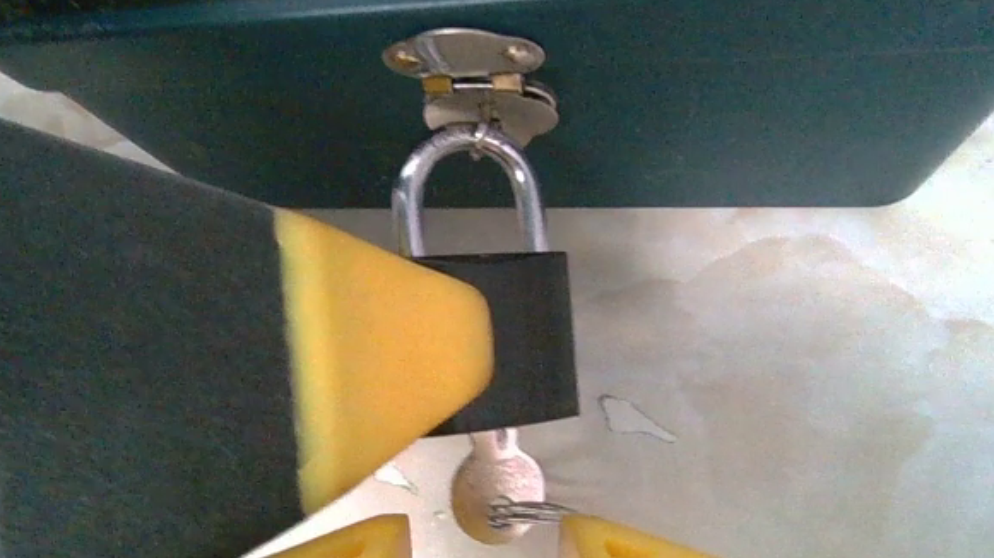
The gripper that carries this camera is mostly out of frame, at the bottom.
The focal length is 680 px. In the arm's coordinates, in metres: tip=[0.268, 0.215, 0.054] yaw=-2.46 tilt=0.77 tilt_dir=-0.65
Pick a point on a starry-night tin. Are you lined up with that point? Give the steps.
Starry-night tin: at (704, 100)
Where the gripper would land if lowered vertically: (513, 539)
Gap right in the image ≈ 0.036 m
Gap up in the image ≈ 0.066 m
Image right, in the arm's axes = (cos(yaw), sin(yaw)) = (cos(-2.46), sin(-2.46)) = (-0.777, -0.630)
Image up, in the arm's axes = (-sin(yaw), cos(yaw)) = (0.630, -0.777)
Move = gap right * image right + gap up * image up = 0.036 * (-0.777, -0.630) + 0.066 * (0.630, -0.777) = (0.014, -0.074) m
New position = tip + move = (0.268, 0.215) + (0.014, -0.074) = (0.282, 0.141) m
Length of the move = sqrt(0.014^2 + (-0.074)^2) = 0.075 m
Lined up (within 0.02 m)? 0.075 >= 0.02, so no
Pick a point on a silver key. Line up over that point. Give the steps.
Silver key: at (495, 493)
Where the gripper would land if lowered vertically: (513, 539)
Gap right in the image ≈ -0.003 m
Gap up in the image ≈ 0.008 m
Image right, in the arm's axes = (cos(yaw), sin(yaw)) = (cos(-2.46), sin(-2.46)) = (-0.777, -0.630)
Image up, in the arm's axes = (-sin(yaw), cos(yaw)) = (0.630, -0.777)
Move = gap right * image right + gap up * image up = -0.003 * (-0.777, -0.630) + 0.008 * (0.630, -0.777) = (0.007, -0.004) m
New position = tip + move = (0.268, 0.215) + (0.007, -0.004) = (0.275, 0.211) m
Length of the move = sqrt(0.007^2 + (-0.004)^2) = 0.008 m
Lined up already (within 0.02 m)? 0.008 < 0.02, so yes
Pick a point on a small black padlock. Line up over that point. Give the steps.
Small black padlock: at (524, 331)
Where the gripper would land if lowered vertically: (513, 539)
Gap right in the image ≈ 0.004 m
Gap up in the image ≈ 0.032 m
Image right, in the arm's axes = (cos(yaw), sin(yaw)) = (cos(-2.46), sin(-2.46)) = (-0.777, -0.630)
Image up, in the arm's axes = (-sin(yaw), cos(yaw)) = (0.630, -0.777)
Move = gap right * image right + gap up * image up = 0.004 * (-0.777, -0.630) + 0.032 * (0.630, -0.777) = (0.017, -0.027) m
New position = tip + move = (0.268, 0.215) + (0.017, -0.027) = (0.285, 0.188) m
Length of the move = sqrt(0.017^2 + (-0.027)^2) = 0.032 m
Lined up already (within 0.02 m)? 0.032 >= 0.02, so no
